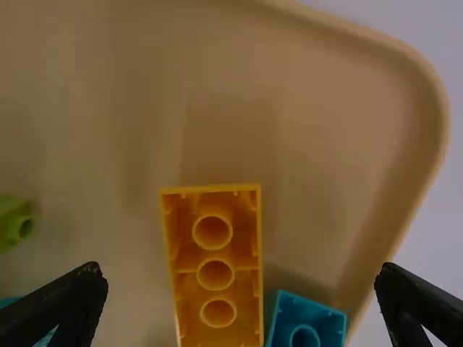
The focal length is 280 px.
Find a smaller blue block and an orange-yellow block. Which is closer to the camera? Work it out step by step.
Smaller blue block: pixel (311, 319), depth ≈ 11.8 cm
Orange-yellow block: pixel (217, 247), depth ≈ 9.4 cm
Comparison: 9.4 < 11.8
Closer: orange-yellow block
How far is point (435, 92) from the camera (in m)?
0.098
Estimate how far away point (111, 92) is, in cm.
10.1
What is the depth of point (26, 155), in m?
0.107
